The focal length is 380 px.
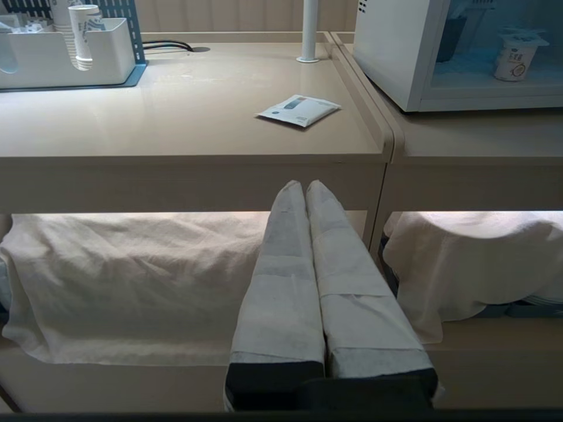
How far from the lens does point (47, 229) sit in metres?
0.847

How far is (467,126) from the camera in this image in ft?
2.044

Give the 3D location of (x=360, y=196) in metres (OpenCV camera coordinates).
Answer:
(0.120, -0.023, 0.593)

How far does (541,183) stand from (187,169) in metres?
0.527

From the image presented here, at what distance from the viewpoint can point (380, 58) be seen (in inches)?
28.54

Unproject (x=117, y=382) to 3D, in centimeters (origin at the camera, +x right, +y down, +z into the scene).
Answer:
(-38.6, 40.3, 87.4)

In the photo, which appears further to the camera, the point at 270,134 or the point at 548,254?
the point at 548,254

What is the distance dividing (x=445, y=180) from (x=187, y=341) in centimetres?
63.5

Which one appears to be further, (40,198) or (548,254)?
(548,254)

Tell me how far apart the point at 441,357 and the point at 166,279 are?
0.647 m

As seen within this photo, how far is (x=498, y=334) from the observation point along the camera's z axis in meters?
0.891

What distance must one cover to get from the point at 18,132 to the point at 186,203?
291mm

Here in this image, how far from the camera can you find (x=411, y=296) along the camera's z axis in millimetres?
894

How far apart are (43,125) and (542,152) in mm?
769

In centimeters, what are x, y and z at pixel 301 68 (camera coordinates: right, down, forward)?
(4.2, -32.8, 88.3)

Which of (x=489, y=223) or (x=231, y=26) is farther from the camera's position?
(x=231, y=26)

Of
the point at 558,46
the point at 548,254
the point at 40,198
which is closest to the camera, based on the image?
the point at 40,198

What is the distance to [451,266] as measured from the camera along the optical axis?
829 mm

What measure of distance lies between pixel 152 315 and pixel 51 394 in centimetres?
35.4

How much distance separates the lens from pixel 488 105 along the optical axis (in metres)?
0.646

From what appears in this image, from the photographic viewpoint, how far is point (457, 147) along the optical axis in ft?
1.855

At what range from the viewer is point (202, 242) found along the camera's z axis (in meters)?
0.845

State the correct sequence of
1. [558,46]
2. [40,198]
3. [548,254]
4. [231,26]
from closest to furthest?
[40,198], [558,46], [548,254], [231,26]
